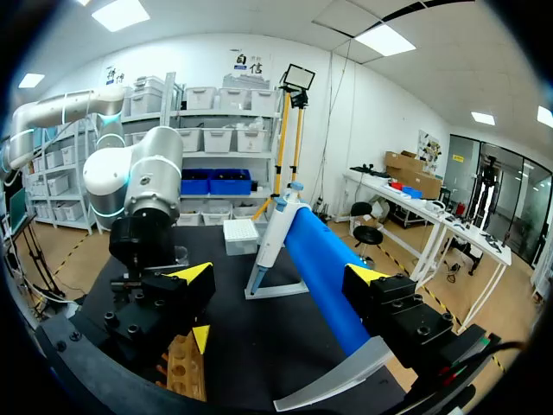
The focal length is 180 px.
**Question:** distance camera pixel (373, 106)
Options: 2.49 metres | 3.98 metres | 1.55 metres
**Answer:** 2.49 metres

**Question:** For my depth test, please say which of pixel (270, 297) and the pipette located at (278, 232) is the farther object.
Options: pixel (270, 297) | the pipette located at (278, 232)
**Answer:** pixel (270, 297)

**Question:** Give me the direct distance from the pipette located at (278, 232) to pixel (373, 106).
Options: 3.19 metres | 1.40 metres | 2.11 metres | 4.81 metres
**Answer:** 3.19 metres

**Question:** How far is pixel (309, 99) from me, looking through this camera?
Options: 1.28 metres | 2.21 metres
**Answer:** 2.21 metres

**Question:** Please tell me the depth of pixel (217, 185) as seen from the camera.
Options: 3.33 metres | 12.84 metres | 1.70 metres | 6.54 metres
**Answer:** 1.70 metres

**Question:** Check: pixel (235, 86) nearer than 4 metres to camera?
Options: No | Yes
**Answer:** Yes

